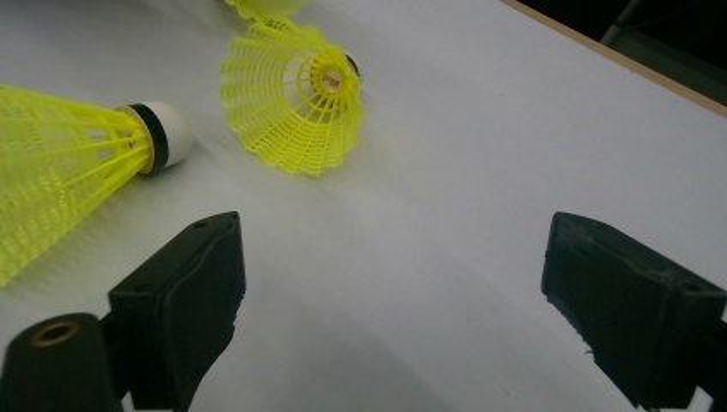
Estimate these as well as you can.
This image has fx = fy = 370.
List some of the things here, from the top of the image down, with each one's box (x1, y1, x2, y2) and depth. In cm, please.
yellow badminton shuttlecock: [221, 22, 364, 175], 18.9 cm
yellow badminton shuttlecock: [0, 84, 192, 287], 10.7 cm

